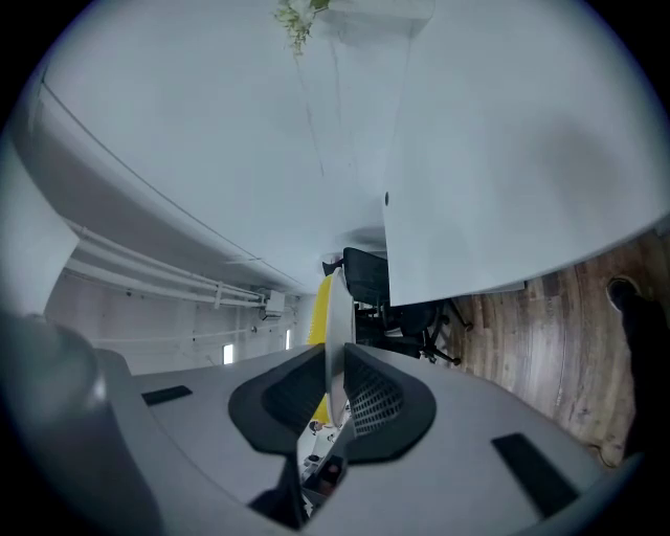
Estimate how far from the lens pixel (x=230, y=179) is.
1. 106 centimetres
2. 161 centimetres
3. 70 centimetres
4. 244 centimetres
3. 70 centimetres
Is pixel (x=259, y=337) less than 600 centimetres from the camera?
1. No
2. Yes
2. Yes
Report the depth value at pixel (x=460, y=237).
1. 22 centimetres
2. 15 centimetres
1. 22 centimetres
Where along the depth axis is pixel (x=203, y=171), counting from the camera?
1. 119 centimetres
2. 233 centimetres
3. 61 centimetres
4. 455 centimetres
3. 61 centimetres
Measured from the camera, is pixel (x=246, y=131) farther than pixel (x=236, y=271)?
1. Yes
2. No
2. No
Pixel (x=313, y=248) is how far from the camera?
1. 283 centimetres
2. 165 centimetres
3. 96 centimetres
2. 165 centimetres
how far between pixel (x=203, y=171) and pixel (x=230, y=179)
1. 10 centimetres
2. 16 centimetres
2. 16 centimetres
